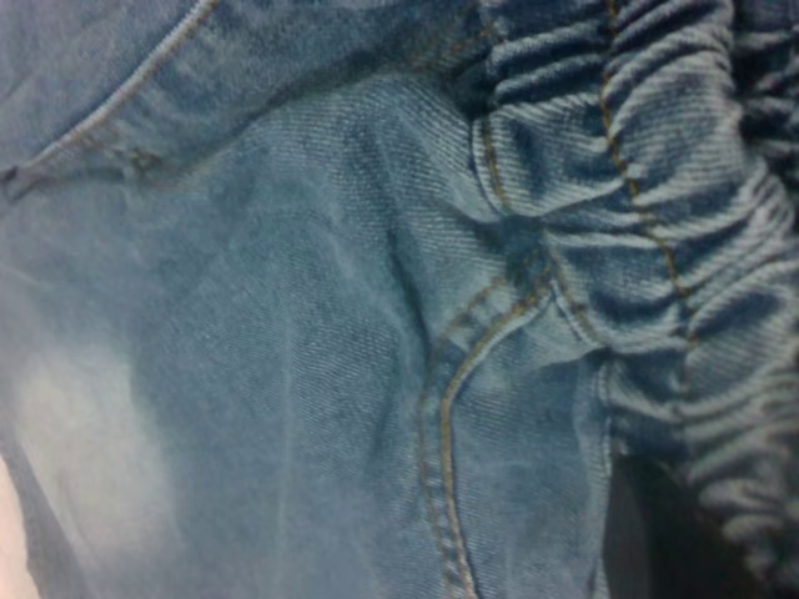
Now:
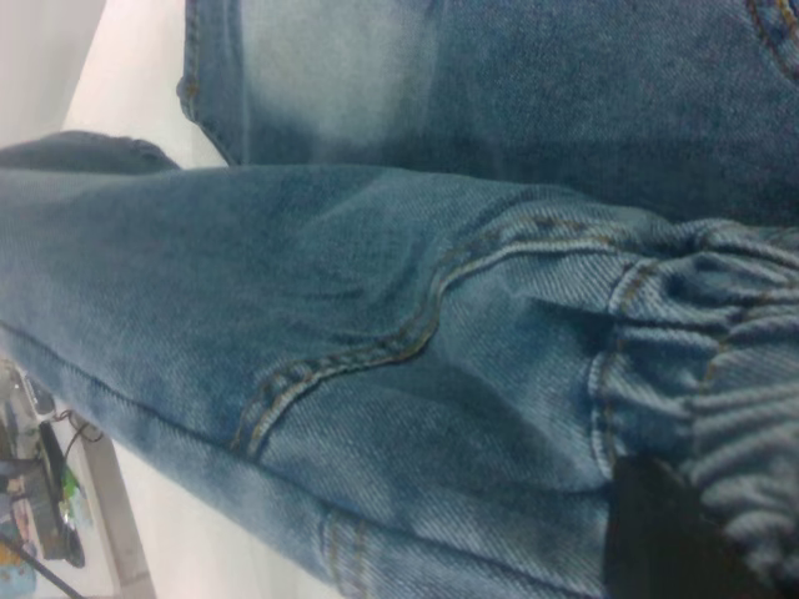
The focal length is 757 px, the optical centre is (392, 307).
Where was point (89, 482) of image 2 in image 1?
out of view
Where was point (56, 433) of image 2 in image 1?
out of view
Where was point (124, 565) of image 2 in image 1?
out of view
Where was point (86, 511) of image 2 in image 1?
out of view
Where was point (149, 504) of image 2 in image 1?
out of view
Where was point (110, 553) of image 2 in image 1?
out of view
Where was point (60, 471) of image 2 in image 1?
out of view
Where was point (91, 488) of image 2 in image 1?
out of view
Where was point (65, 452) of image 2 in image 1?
out of view
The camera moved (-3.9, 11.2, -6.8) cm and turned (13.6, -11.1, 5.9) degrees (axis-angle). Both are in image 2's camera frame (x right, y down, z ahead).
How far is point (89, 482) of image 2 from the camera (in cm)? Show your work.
Match in image 1: out of view, so can't triangulate
Estimated depth ≈ 182.1 cm
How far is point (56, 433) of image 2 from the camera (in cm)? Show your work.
Match in image 1: out of view, so can't triangulate
Estimated depth ≈ 195.6 cm
